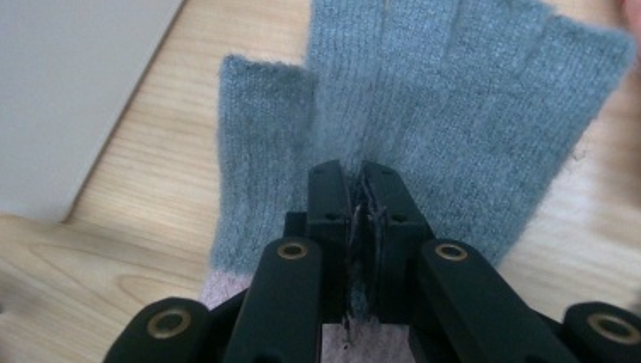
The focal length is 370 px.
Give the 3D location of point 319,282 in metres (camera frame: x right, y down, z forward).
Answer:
(0.000, 0.018, 0.065)

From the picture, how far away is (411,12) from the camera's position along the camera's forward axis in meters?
0.135

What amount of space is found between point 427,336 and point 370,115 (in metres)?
0.089

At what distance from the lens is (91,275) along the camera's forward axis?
0.162m

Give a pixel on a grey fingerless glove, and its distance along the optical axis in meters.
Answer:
(428, 118), 0.139 meters

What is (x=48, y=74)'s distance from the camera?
14.4 centimetres

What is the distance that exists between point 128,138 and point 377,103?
0.125 meters

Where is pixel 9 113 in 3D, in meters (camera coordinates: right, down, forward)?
(-0.119, -0.026, 0.138)

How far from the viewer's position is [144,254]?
16.2 centimetres

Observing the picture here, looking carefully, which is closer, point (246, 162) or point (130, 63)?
point (246, 162)

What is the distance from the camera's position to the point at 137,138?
18.3 centimetres

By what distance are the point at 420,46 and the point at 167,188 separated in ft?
0.411

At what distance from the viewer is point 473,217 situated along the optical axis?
13.5 cm

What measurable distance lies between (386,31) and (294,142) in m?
0.054

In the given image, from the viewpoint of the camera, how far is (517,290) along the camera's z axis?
141 mm

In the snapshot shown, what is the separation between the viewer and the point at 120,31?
171 mm

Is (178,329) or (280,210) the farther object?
(280,210)
